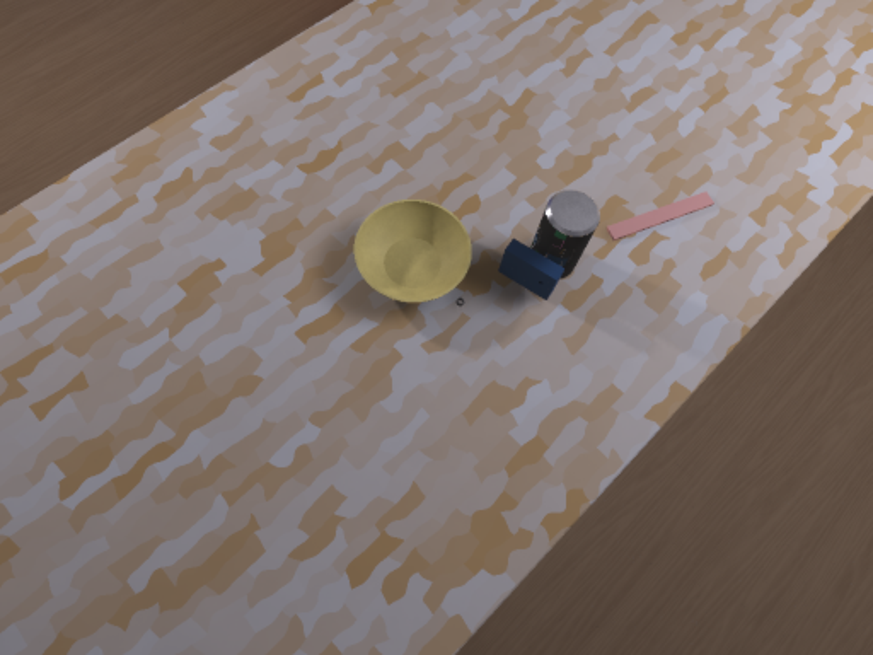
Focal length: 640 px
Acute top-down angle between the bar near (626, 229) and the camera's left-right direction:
23°
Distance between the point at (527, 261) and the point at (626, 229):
0.187m
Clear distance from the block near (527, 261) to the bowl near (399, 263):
0.040m
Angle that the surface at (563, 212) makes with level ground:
0°
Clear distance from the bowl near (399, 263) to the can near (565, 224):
0.082m
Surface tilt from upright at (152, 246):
90°
